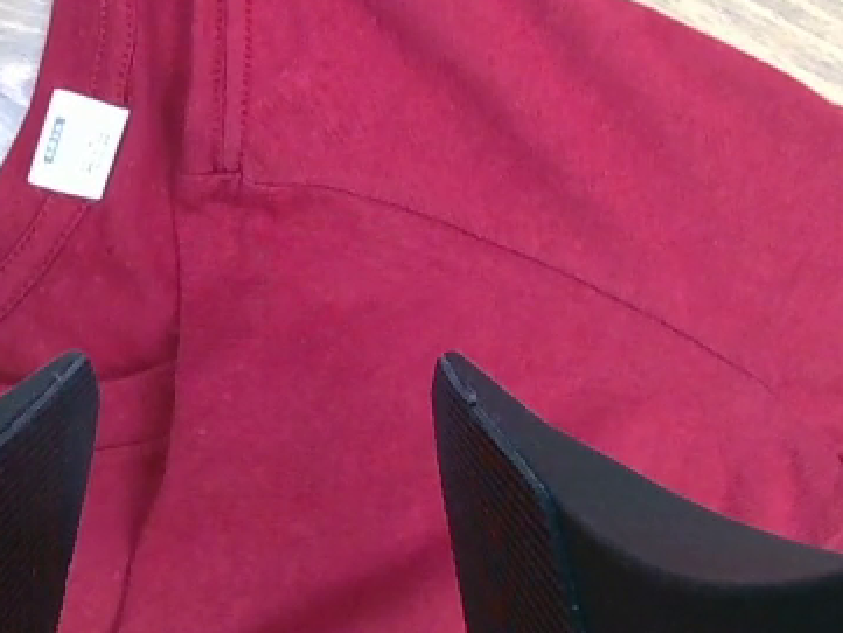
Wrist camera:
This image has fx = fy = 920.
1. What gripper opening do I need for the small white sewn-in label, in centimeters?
2.0 centimeters
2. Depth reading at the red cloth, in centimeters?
25.9 centimeters
